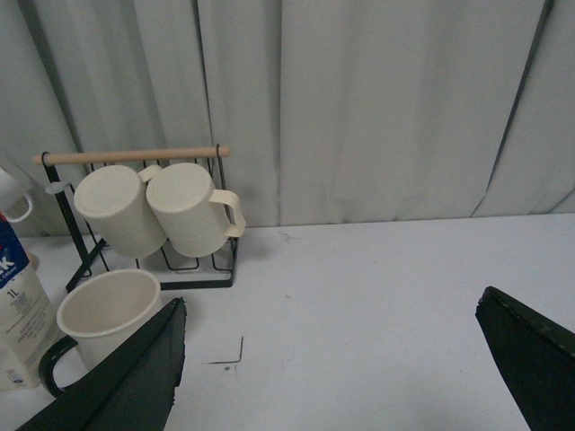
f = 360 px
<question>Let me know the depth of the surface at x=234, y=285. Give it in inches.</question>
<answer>19.6 inches</answer>
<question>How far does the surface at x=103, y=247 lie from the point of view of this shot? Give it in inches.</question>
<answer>21.9 inches</answer>
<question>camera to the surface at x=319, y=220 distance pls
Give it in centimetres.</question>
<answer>61.9 centimetres</answer>
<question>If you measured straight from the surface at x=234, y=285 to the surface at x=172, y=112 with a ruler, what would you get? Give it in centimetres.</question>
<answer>25.1 centimetres</answer>
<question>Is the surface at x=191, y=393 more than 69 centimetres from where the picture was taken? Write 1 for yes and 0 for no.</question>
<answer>0</answer>
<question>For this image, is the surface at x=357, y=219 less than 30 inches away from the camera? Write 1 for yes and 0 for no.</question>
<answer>1</answer>
